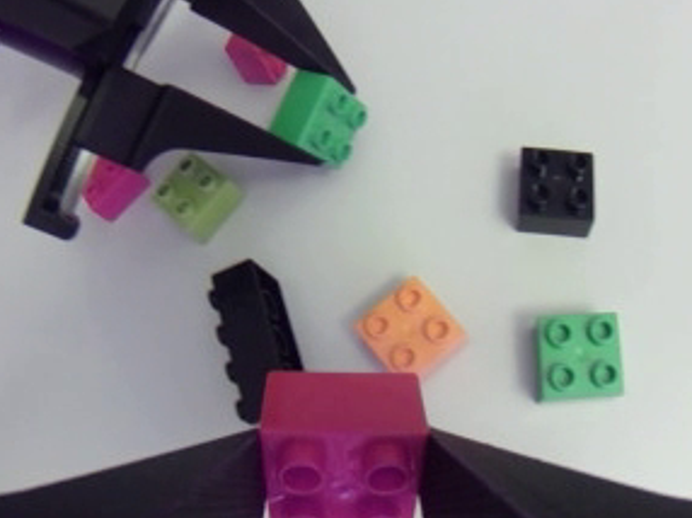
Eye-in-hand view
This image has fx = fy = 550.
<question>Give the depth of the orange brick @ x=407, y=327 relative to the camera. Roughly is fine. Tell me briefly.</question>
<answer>Around 207 millimeters.</answer>
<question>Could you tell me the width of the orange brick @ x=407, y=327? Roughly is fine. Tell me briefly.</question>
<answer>Around 31 millimeters across.</answer>
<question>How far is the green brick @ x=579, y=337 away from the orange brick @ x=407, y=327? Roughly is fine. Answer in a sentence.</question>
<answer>I get 65 millimeters.</answer>
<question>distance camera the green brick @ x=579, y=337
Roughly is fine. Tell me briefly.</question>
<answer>About 191 millimeters.</answer>
